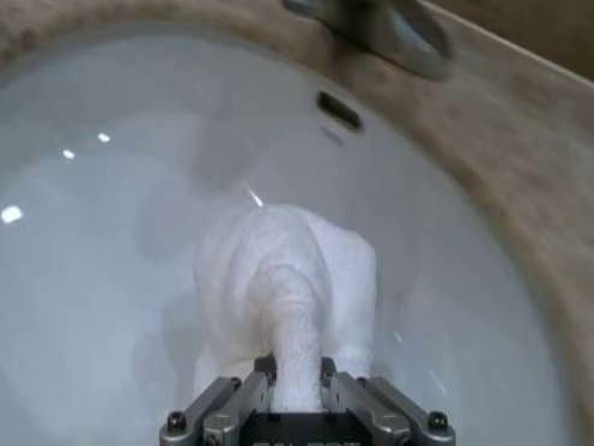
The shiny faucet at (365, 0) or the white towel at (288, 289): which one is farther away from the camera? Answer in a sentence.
Of the shiny faucet at (365, 0) and the white towel at (288, 289), the more distant from the viewpoint is the shiny faucet.
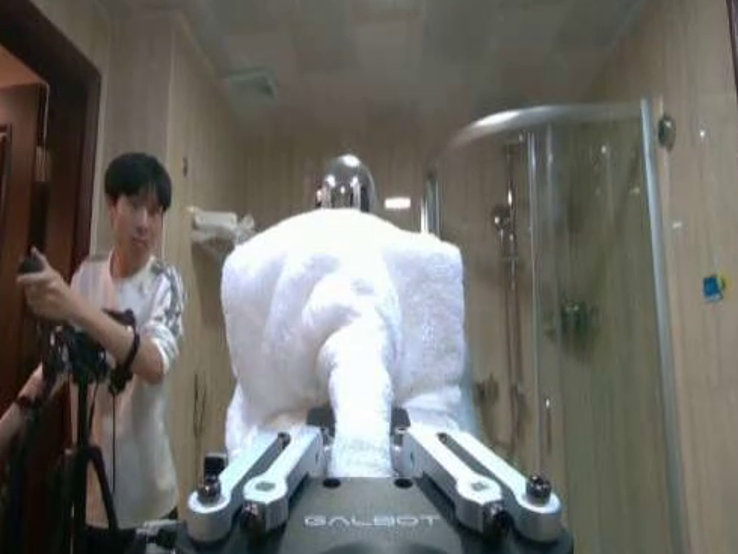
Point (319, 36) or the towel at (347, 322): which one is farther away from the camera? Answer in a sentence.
Of point (319, 36) and the towel at (347, 322), the more distant from the viewpoint is point (319, 36).
